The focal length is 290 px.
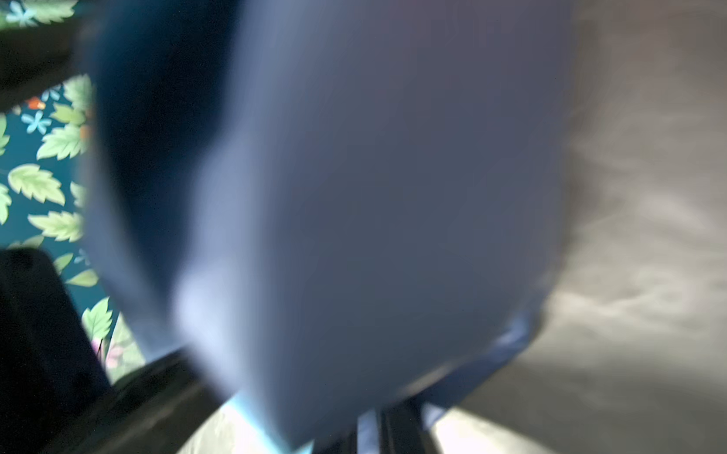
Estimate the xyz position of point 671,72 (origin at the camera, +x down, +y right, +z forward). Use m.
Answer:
(-0.032, 0.068, 0.062)

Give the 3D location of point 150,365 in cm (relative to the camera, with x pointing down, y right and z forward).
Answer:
(4.2, -6.9, 9.7)

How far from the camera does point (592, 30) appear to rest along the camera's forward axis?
7.4cm

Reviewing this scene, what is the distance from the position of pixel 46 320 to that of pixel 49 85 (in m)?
0.07

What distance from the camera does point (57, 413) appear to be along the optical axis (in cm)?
8.9

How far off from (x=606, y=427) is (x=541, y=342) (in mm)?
18

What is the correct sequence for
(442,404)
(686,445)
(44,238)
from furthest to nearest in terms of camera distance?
(44,238)
(442,404)
(686,445)

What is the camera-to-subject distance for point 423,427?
0.246 ft

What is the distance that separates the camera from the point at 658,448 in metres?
0.06

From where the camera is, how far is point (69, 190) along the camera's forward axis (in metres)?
0.51

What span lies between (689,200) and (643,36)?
0.127 feet

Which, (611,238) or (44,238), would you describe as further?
(44,238)

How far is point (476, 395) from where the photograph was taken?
3.11 inches

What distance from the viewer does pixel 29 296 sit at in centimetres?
9.3

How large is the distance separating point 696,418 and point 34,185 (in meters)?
0.73

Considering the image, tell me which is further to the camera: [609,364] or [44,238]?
[44,238]

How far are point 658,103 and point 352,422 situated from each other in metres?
0.10

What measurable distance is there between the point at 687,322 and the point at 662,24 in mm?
62

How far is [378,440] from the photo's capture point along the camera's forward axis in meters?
0.07

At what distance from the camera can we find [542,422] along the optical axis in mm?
68

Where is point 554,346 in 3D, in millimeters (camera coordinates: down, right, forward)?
(26, 45, 69)

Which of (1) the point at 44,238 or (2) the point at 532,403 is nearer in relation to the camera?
(2) the point at 532,403

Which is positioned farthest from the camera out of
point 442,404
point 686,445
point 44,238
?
point 44,238
